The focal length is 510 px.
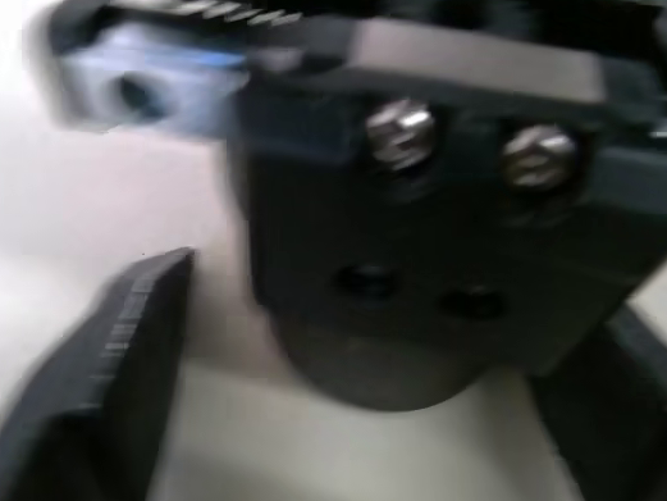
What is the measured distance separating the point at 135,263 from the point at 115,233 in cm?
1.6

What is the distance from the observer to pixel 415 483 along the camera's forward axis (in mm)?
79

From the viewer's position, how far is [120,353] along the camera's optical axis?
0.207ft

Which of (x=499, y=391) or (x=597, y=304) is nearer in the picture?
(x=597, y=304)

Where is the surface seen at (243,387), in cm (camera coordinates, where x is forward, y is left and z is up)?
(8.6, 1.5, -2.3)

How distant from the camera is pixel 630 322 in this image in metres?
0.07

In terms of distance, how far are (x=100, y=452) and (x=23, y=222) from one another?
0.203 feet

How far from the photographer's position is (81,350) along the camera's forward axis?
0.207 feet

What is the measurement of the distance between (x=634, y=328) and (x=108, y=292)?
2.92 inches

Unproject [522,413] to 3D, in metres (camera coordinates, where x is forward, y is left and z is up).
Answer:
(0.088, -0.032, -0.027)

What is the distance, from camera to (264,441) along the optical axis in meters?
0.08

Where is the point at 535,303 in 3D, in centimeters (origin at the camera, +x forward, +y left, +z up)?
(5.7, -2.2, -0.6)

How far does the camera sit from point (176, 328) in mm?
84

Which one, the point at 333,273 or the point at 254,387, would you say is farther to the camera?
the point at 254,387

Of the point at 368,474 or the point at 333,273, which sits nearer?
the point at 333,273

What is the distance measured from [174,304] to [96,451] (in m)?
0.03

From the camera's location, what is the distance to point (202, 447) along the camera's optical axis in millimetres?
80

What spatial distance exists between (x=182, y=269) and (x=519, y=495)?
0.212ft

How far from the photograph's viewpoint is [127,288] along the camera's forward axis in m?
0.07

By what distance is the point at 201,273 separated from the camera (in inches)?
3.82

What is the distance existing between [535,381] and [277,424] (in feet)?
0.14
